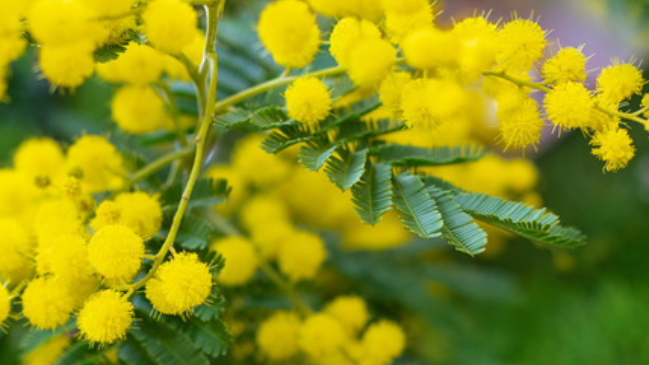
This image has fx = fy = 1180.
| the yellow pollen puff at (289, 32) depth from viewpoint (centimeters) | 17 |
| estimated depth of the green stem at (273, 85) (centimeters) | 19 |
